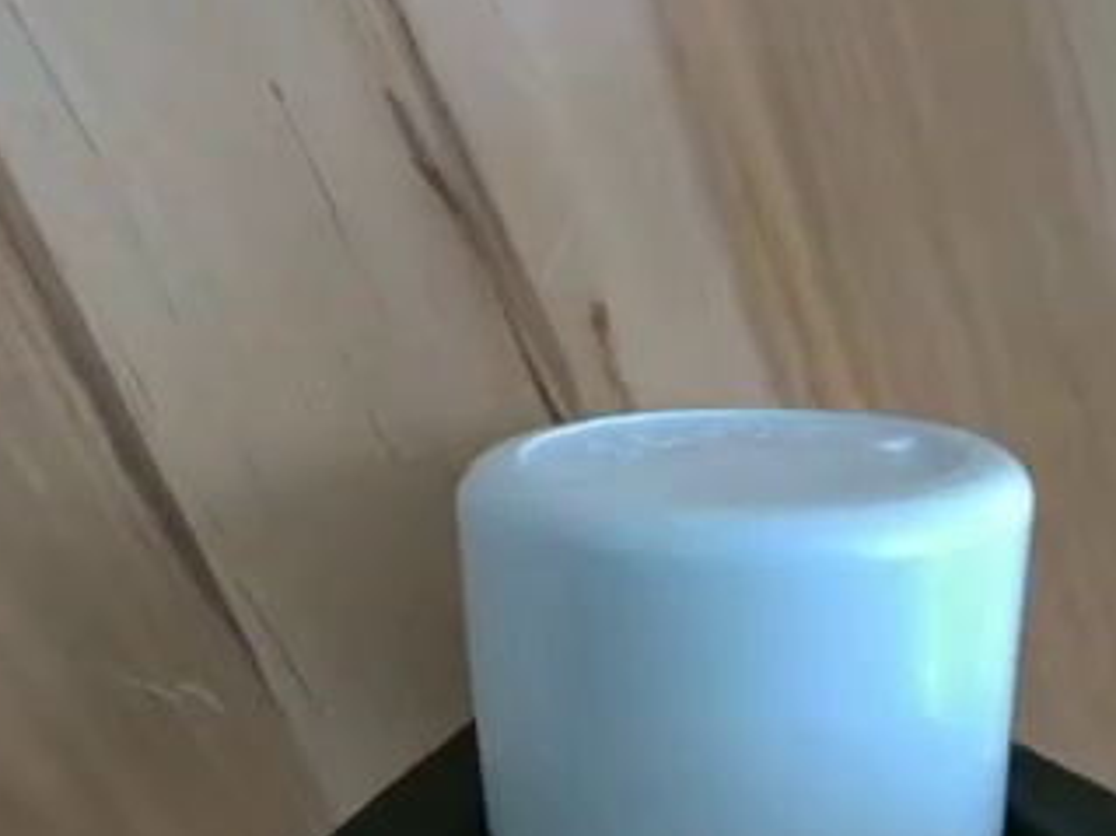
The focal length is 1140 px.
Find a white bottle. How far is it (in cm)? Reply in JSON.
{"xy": [743, 568], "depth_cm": 6.7}
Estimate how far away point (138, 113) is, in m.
0.093
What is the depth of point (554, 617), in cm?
7.3
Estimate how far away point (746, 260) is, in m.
0.095
